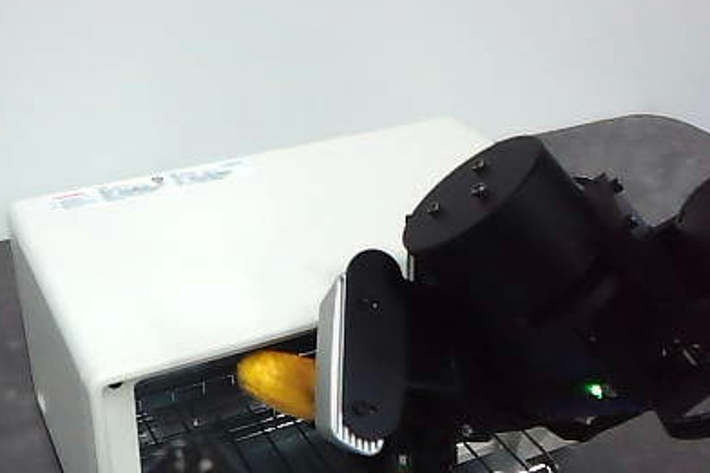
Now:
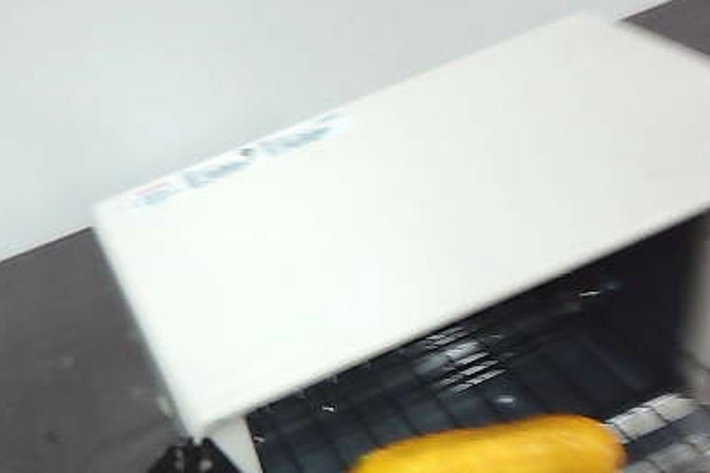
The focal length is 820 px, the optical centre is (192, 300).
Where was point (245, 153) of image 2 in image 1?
[156, 180]
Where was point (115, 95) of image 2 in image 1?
[29, 124]
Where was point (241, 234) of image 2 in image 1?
[147, 241]
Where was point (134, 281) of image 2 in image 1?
[48, 265]
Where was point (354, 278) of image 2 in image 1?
[242, 286]
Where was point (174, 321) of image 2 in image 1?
[82, 299]
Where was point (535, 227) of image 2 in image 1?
hidden
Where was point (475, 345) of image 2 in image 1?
hidden
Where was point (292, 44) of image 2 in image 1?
[196, 113]
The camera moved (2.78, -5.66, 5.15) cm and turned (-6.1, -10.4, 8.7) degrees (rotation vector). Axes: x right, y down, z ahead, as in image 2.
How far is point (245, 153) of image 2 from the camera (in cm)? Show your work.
Same point in image 1: (156, 180)
Lens distortion: small
Corrected for the turn = (156, 180) rotated by (6.1, 10.4, -8.7) degrees = (281, 84)
Parallax in y = 84 − 153 = -69 px
Pixels from centre = 84 − 300 = -216 px
Depth = (focal length × move down − pixels from centre × move ahead) ÷ parallax = (820 × (-5.66) − (-216) × 5.15) ÷ (-69) = (-4641.2 − (-1112.4)) ÷ (-69) = -3528.8 ÷ (-69) = 51.1 cm
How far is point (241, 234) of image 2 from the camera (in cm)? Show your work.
Same point in image 1: (147, 241)
Lens distortion: small
Corrected for the turn = (147, 241) rotated by (6.1, 10.4, -8.7) degrees = (281, 148)
Parallax in y = 148 − 234 = -86 px
Pixels from centre = 148 − 300 = -152 px
Depth = (focal length × move down − pixels from centre × move ahead) ÷ parallax = (820 × (-5.66) − (-152) × 5.15) ÷ (-86) = (-4641.2 − (-782.8)) ÷ (-86) = -3858.4 ÷ (-86) = 44.9 cm
